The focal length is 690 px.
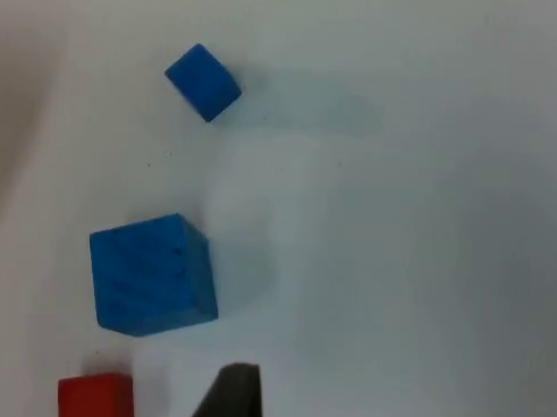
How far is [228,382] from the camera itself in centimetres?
10.8

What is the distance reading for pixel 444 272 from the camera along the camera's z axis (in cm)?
37.0

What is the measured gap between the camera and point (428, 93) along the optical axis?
40.6 cm

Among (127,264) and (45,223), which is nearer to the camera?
(127,264)

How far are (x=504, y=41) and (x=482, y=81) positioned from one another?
2.8 centimetres

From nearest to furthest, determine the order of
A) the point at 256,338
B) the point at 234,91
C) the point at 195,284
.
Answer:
the point at 195,284
the point at 256,338
the point at 234,91

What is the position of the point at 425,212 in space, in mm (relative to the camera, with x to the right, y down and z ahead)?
(82, 2, 383)

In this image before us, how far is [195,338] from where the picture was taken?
1.255ft

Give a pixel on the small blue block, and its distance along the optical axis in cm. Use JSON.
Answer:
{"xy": [203, 83], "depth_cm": 40.0}

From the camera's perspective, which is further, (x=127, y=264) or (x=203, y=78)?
(x=203, y=78)

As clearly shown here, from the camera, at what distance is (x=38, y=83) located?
45.4 cm

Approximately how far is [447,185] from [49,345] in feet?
0.796

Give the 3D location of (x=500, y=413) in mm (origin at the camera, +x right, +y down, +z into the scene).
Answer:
(111, 102, 343)

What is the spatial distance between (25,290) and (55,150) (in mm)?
89

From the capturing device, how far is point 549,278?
360 millimetres

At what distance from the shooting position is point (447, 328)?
36.1cm

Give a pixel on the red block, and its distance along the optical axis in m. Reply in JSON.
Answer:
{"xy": [95, 405], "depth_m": 0.351}

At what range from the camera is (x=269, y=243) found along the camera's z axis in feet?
1.289

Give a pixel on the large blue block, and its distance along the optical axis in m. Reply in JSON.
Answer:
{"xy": [150, 274], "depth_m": 0.346}
